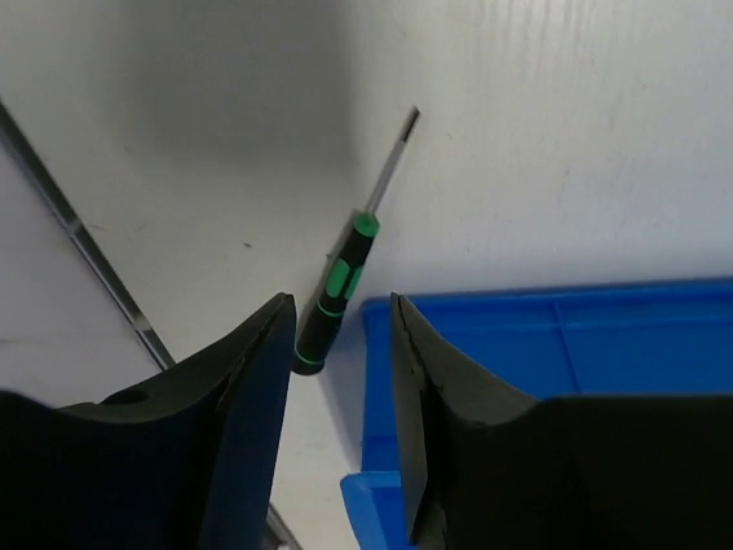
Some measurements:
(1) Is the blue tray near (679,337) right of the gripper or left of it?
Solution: right
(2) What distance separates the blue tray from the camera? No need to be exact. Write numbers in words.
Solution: two hundred five millimetres
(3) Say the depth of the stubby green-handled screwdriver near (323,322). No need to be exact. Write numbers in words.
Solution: two hundred thirty millimetres
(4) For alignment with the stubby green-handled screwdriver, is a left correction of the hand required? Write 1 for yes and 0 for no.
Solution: 1
